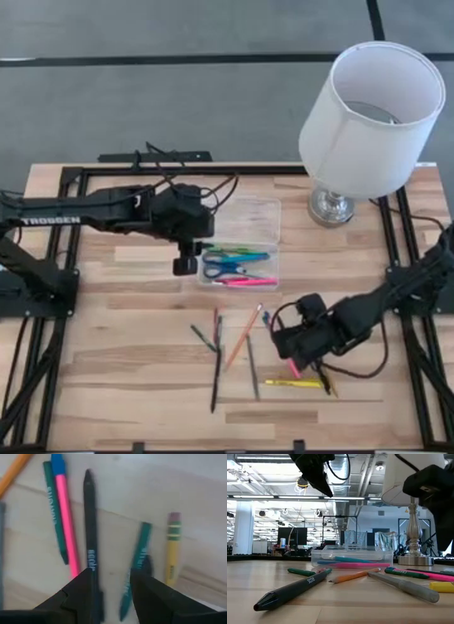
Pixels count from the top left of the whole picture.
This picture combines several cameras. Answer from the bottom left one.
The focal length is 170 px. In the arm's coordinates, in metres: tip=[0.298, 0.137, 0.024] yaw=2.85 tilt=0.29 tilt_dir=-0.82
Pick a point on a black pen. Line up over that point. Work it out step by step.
Black pen: at (90, 549)
Spot straight below the gripper: (119, 557)
Offset right in the image ~ -0.023 m
Offset up in the image ~ 0.007 m
Image right, in the arm's axes = (cos(yaw), sin(yaw)) = (cos(2.85), sin(2.85)) = (-0.958, 0.287)
Image up, in the arm's axes = (-sin(yaw), cos(yaw)) = (-0.287, -0.958)
Move = offset right * image right + offset up * image up = -0.023 * (-0.958, 0.287) + 0.007 * (-0.287, -0.958) = (0.020, -0.013) m
New position = tip + move = (0.298, 0.137) + (0.020, -0.013) = (0.318, 0.124) m
Length of the move = sqrt(0.020**2 + (-0.013)**2) = 0.024 m
Lined up to begin with (within 0.02 m)? 0.024 >= 0.02, so no
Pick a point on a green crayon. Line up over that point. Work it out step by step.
Green crayon: at (54, 512)
Spot straight below the gripper: (119, 557)
Offset right in the image ~ -0.056 m
Offset up in the image ~ 0.037 m
Image right, in the arm's axes = (cos(yaw), sin(yaw)) = (cos(2.85), sin(2.85)) = (-0.958, 0.287)
Image up, in the arm's axes = (-sin(yaw), cos(yaw)) = (-0.287, -0.958)
Move = offset right * image right + offset up * image up = -0.056 * (-0.958, 0.287) + 0.037 * (-0.287, -0.958) = (0.043, -0.052) m
New position = tip + move = (0.298, 0.137) + (0.043, -0.052) = (0.341, 0.085) m
Length of the move = sqrt(0.043**2 + (-0.052)**2) = 0.067 m
Lined up to begin with (within 0.02 m)? 0.067 >= 0.02, so no
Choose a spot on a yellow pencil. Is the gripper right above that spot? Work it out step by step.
Yellow pencil: at (171, 549)
Spot straight below the gripper: (119, 557)
Offset right in the image ~ 0.040 m
Offset up in the image ~ 0.010 m
Image right, in the arm's axes = (cos(yaw), sin(yaw)) = (cos(2.85), sin(2.85)) = (-0.958, 0.287)
Image up, in the arm's axes = (-sin(yaw), cos(yaw)) = (-0.287, -0.958)
Move = offset right * image right + offset up * image up = 0.040 * (-0.958, 0.287) + 0.010 * (-0.287, -0.958) = (-0.041, 0.002) m
New position = tip + move = (0.298, 0.137) + (-0.041, 0.002) = (0.257, 0.139) m
Length of the move = sqrt((-0.041)**2 + 0.002**2) = 0.041 m
Lined up (within 0.02 m)? 0.041 >= 0.02, so no
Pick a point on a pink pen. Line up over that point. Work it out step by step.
Pink pen: at (64, 518)
Spot straight below the gripper: (119, 557)
Offset right in the image ~ -0.046 m
Offset up in the image ~ 0.033 m
Image right, in the arm's axes = (cos(yaw), sin(yaw)) = (cos(2.85), sin(2.85)) = (-0.958, 0.287)
Image up, in the arm's axes = (-sin(yaw), cos(yaw)) = (-0.287, -0.958)
Move = offset right * image right + offset up * image up = -0.046 * (-0.958, 0.287) + 0.033 * (-0.287, -0.958) = (0.035, -0.045) m
New position = tip + move = (0.298, 0.137) + (0.035, -0.045) = (0.333, 0.092) m
Length of the move = sqrt(0.035**2 + (-0.045)**2) = 0.057 m
Lined up to begin with (within 0.02 m)? 0.057 >= 0.02, so no
